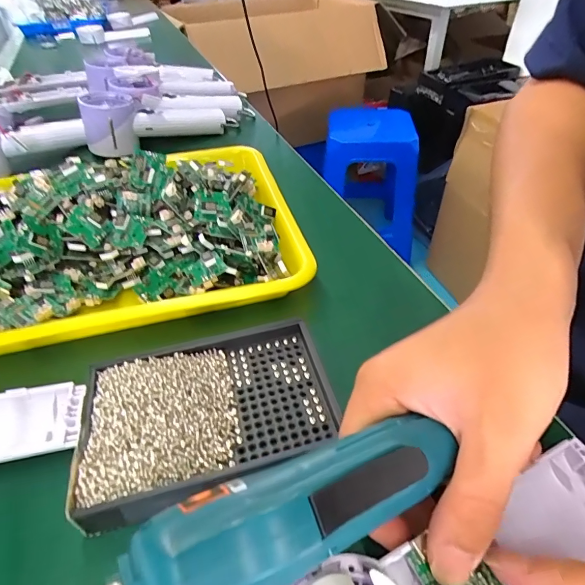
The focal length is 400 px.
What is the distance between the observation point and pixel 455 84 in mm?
1218

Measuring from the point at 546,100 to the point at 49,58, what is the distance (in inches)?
46.42

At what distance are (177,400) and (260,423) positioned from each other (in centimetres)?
4.9

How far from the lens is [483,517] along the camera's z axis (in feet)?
0.484

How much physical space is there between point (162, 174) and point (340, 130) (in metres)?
1.055

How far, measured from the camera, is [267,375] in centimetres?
24.6

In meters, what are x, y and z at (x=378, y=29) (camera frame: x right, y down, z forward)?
(0.274, -0.843, 1.272)

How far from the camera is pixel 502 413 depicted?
0.521 ft

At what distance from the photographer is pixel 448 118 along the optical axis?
1244 mm

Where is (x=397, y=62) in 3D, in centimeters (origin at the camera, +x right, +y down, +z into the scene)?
(57.3, -126.0, 218.0)

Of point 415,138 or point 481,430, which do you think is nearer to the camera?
point 481,430

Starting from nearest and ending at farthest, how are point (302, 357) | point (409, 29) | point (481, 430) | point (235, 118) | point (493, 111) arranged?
point (481, 430) → point (302, 357) → point (235, 118) → point (493, 111) → point (409, 29)

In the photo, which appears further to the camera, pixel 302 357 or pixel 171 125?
pixel 171 125

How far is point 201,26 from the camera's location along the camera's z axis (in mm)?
1112

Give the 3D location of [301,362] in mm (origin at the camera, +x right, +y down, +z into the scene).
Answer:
(6, 45, 253)

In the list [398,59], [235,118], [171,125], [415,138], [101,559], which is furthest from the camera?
[398,59]

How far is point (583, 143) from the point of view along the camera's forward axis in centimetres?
25.1

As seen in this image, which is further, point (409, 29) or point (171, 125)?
point (409, 29)

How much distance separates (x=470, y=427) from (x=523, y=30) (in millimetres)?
1598

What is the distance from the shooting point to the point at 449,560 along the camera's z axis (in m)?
0.152

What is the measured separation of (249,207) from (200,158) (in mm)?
151

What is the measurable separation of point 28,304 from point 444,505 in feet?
0.940

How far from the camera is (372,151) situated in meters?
1.209
